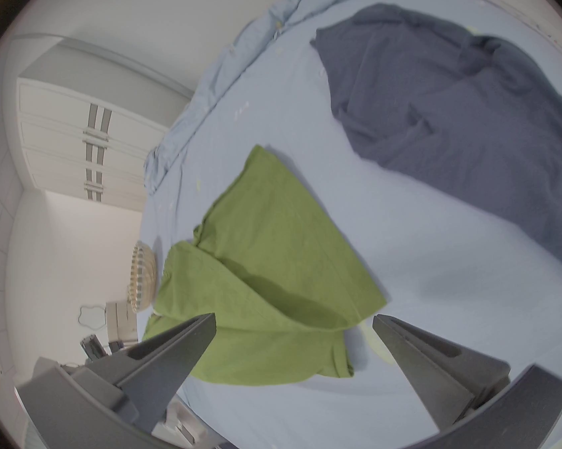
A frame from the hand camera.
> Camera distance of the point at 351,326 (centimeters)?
Its depth is about 11.6 cm.
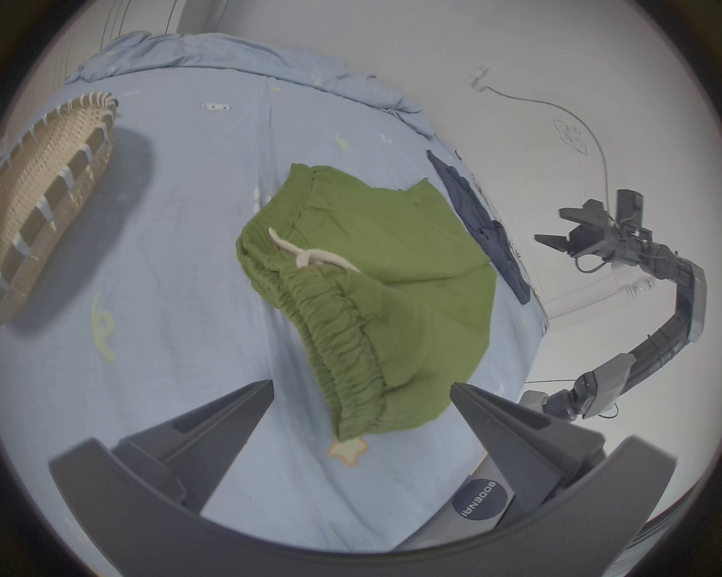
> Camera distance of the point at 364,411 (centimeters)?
Its depth is about 11.6 cm.
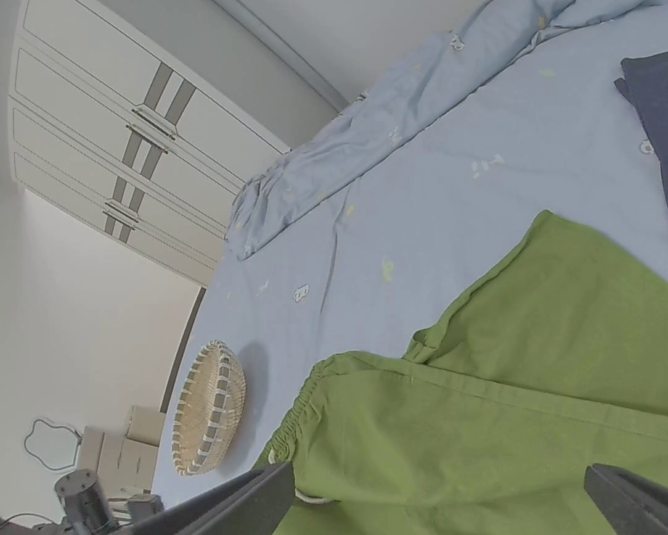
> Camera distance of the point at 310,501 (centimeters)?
Its depth is about 30.3 cm.
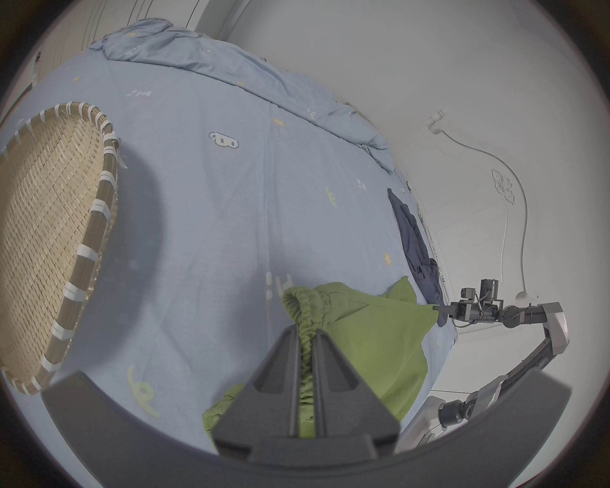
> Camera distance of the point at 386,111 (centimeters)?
Its depth is about 126.6 cm.
